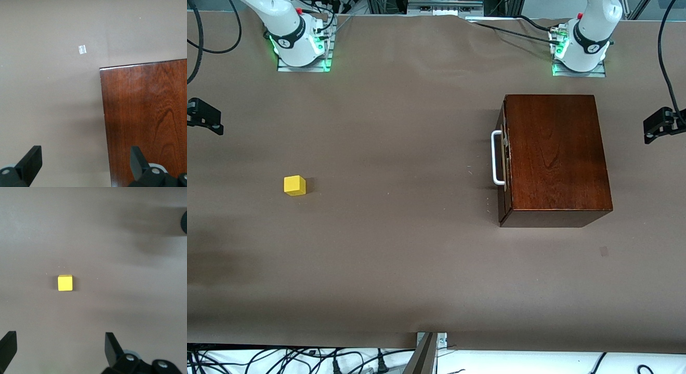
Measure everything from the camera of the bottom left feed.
Forward gap along the gripper's axis between gripper tips and the block at pixel <65, 283>? Measure in centimetres. Roughly is fine. Format: JSON
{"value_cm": 36}
